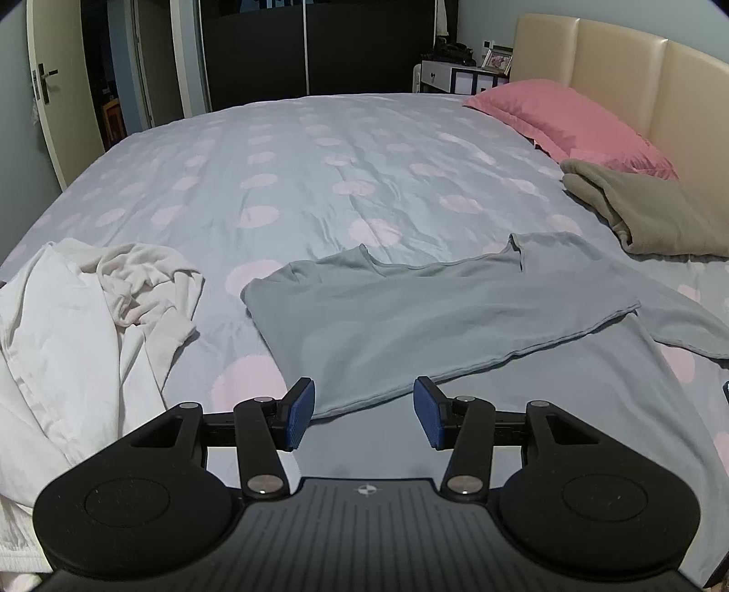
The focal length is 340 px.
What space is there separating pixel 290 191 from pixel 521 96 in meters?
0.95

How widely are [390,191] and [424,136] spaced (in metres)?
0.38

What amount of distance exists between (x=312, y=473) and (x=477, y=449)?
19.0 cm

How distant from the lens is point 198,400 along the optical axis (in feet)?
0.87

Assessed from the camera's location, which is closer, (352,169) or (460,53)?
(352,169)

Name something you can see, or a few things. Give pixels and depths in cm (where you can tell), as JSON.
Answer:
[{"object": "pink pillow", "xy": [565, 119], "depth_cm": 79.7}, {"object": "folded olive-brown fleece", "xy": [656, 214]}, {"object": "flat grey-blue cotton garment", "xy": [410, 319], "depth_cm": 32.5}, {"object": "beige padded headboard", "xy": [638, 82]}]

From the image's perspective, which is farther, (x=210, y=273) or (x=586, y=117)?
(x=586, y=117)

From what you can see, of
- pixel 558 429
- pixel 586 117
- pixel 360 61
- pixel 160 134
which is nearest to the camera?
pixel 558 429

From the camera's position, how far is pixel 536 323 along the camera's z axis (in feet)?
1.07

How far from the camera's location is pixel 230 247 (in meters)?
0.43

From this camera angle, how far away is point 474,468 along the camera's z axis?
66 millimetres

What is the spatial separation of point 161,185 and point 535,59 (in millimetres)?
1641

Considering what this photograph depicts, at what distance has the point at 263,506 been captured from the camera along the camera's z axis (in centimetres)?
5.4

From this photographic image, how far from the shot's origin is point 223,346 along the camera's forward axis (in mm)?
309

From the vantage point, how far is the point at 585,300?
35.6 centimetres

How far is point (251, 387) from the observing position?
0.915ft

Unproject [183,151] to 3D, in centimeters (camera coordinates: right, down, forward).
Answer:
(-51.3, -43.0, 78.2)

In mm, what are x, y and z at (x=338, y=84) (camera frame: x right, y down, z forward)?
(-194, -1511, 1974)
